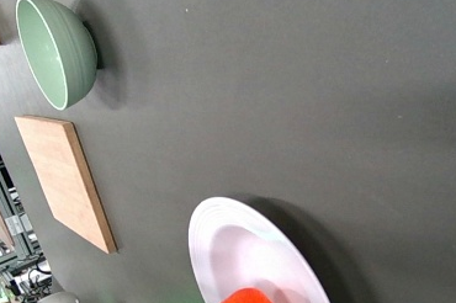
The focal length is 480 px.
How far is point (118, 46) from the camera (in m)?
0.533
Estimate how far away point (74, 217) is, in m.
0.943
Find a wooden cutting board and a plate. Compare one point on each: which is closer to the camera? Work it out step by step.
Wooden cutting board: at (52, 143), depth ~ 85.1 cm
Plate: at (238, 250), depth ~ 47.6 cm
Depths: 47.6 < 85.1
Closer: plate
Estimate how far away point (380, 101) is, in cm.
29.4
